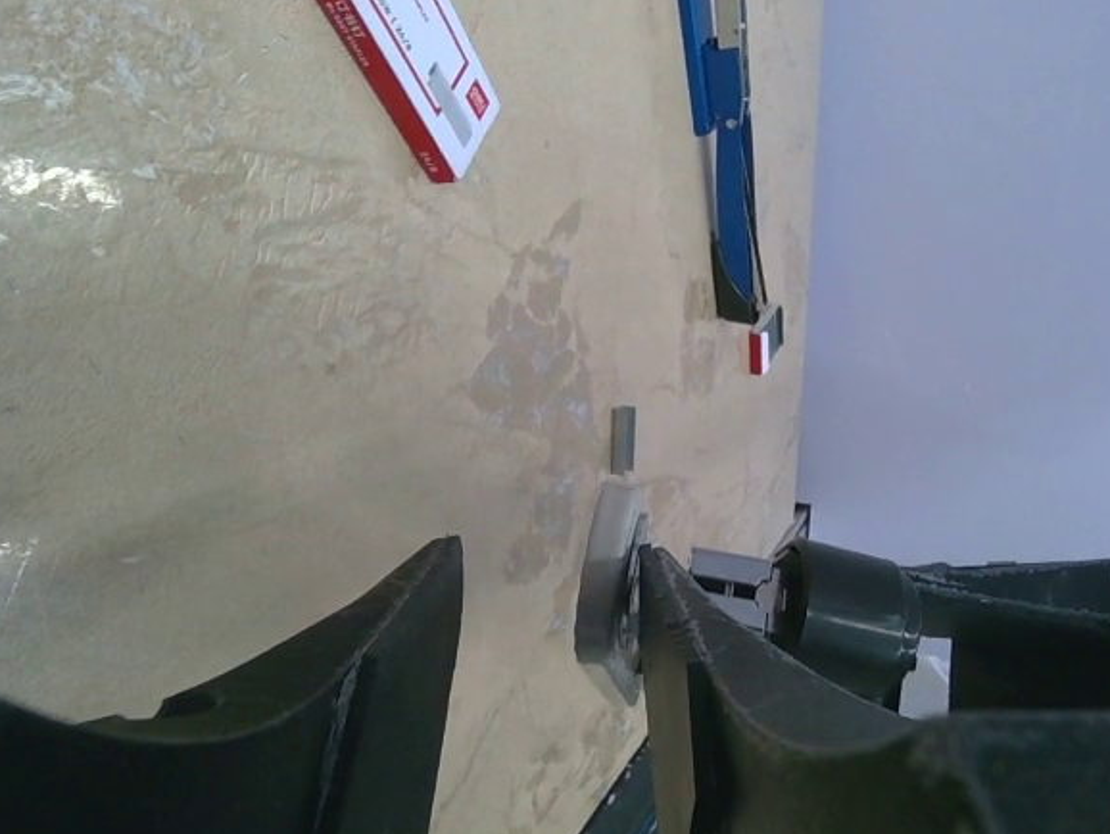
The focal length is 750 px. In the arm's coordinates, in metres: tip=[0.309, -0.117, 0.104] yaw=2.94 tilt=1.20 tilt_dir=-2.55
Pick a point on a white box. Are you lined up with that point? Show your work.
White box: at (392, 14)
Spot straight below the gripper: (549, 558)
Offset right in the image ≈ 0.047 m (as if seen from straight overhead; perspective puts the point's pixel left of the landing spot)
Offset up in the image ≈ 0.135 m
Image right, in the arm's axes = (cos(yaw), sin(yaw)) = (cos(2.94), sin(2.94)) = (-0.980, 0.200)
Image up, in the arm's axes = (-sin(yaw), cos(yaw)) = (-0.200, -0.980)
Move = offset right × image right + offset up × image up = 0.047 × (-0.980, 0.200) + 0.135 × (-0.200, -0.980) = (-0.073, -0.123) m
New position = tip + move = (0.309, -0.117) + (-0.073, -0.123) = (0.236, -0.240) m
Distance to move = √((-0.073)² + (-0.123)²) = 0.143 m
Lined up (within 0.02 m)? 0.143 ≥ 0.02, so no
